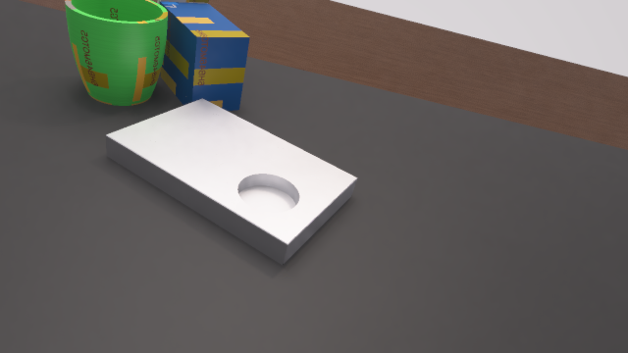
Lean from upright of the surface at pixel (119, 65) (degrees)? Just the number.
7
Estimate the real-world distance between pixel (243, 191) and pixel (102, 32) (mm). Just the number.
168
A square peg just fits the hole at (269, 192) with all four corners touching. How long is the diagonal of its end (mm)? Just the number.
44
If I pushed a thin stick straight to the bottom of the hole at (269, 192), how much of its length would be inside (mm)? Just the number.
11
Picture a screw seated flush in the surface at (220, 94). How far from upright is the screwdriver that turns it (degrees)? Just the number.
90
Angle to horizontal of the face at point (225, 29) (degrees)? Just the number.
0
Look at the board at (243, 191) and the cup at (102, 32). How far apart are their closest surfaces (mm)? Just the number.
41
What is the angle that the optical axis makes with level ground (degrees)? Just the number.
34
